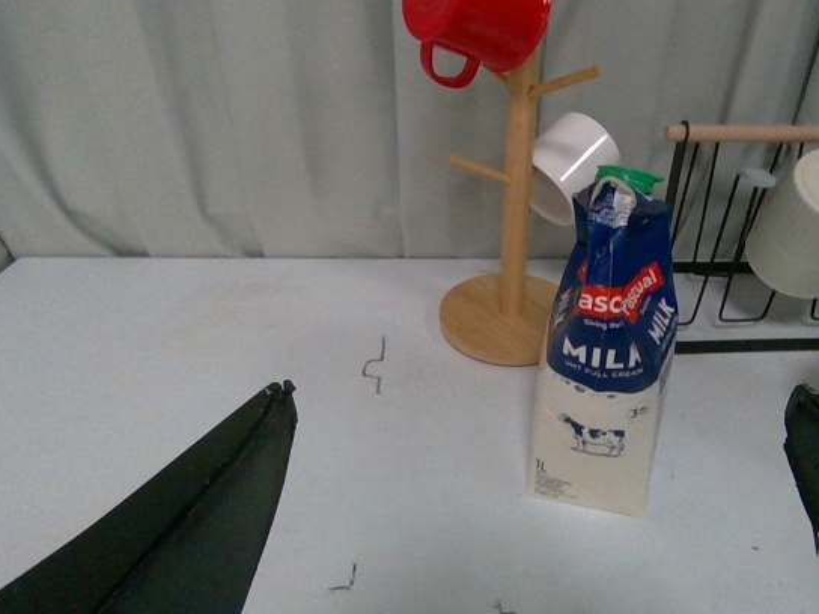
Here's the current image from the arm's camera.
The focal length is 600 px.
Prompt: Determine whether the gripper fingers lie to the left or right of the green cap at (643, 181) in image coordinates.
Response: left

Prompt: in this photo, which way does the cup have to slide to end up at the green cap at (643, 181): right or left?
Response: right

Prompt: If the robot picked up the cup and carried it over to the green cap at (643, 181), would it move up or down in the image?
Response: down

